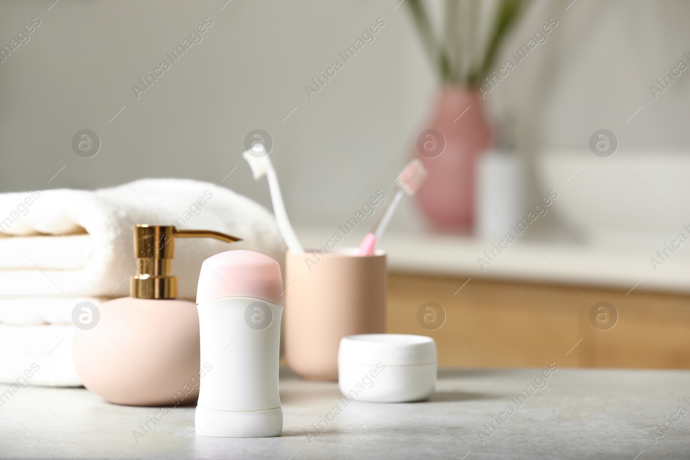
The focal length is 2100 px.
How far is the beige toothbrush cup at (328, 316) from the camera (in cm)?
153.8
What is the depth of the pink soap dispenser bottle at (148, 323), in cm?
143.8
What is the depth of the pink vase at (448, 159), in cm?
292.3
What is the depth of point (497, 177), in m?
2.771
